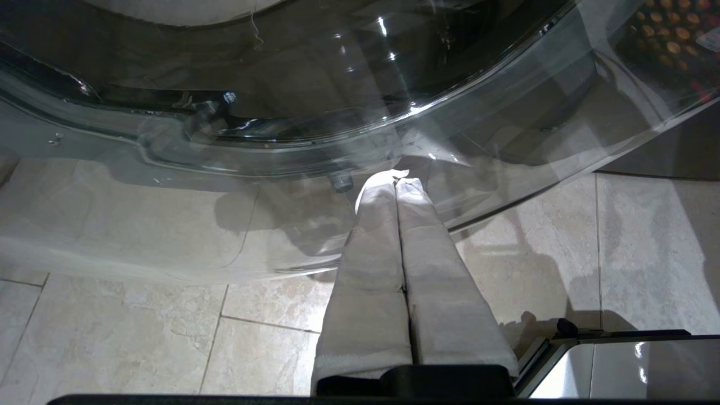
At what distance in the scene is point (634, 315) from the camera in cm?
66.6

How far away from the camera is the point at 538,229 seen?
71.8 cm

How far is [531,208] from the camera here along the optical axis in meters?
0.732

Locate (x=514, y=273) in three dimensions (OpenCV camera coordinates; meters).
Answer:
(0.298, 0.125, 0.694)

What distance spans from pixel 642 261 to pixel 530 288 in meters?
0.228

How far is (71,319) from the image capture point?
2.237 ft

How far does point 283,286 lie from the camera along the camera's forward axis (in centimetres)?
69.5

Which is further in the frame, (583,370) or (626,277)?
(626,277)

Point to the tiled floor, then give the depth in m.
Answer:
(140, 327), 0.675 m

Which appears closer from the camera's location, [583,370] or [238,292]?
[583,370]

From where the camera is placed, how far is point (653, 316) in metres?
0.665

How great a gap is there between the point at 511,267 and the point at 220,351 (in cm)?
56.1

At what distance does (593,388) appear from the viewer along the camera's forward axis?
405 millimetres

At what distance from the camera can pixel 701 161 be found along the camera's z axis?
0.658m

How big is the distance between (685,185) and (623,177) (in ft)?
0.404

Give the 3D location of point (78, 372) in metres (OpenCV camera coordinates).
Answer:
(-0.496, 0.295, 0.654)

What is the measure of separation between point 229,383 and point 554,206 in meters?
0.698
